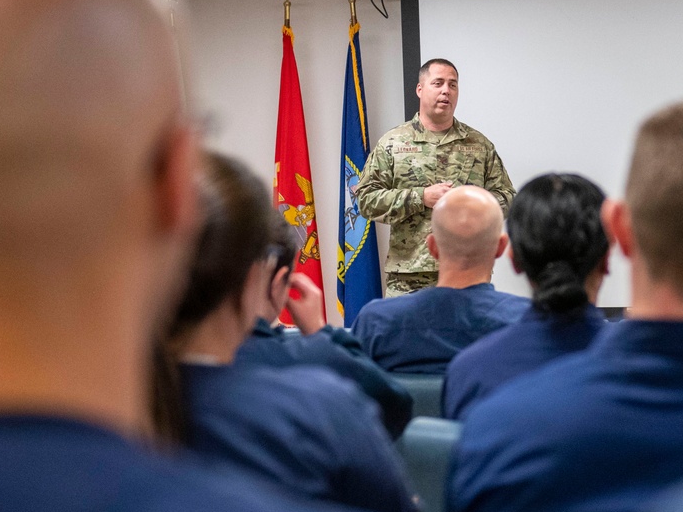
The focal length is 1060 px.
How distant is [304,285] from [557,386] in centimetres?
108

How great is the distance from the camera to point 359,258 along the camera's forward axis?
21.6ft

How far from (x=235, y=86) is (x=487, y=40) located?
5.90ft

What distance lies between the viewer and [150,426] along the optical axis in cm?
121

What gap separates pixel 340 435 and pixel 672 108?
674mm

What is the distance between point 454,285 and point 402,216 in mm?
2414

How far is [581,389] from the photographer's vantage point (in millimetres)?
1304

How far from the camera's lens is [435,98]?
5.38 meters

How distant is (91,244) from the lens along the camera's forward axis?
514mm

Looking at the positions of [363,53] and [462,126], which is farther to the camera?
[363,53]

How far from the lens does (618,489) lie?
1265mm

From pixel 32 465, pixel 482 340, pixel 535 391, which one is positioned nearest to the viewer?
pixel 32 465

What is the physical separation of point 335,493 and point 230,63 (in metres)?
5.98

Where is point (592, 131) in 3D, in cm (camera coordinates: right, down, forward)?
(149, -74, 622)

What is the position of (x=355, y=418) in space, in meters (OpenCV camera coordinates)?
(0.02, 0.22, 1.46)

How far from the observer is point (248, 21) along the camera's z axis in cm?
703

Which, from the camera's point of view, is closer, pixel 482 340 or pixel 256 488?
pixel 256 488

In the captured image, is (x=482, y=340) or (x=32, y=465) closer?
(x=32, y=465)

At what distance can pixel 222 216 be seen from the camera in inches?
63.2

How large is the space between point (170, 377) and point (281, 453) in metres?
0.17

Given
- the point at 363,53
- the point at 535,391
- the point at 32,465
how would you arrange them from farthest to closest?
the point at 363,53 → the point at 535,391 → the point at 32,465

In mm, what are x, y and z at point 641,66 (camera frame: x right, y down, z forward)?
(1743, -1102, 6084)

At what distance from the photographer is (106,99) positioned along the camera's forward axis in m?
0.52
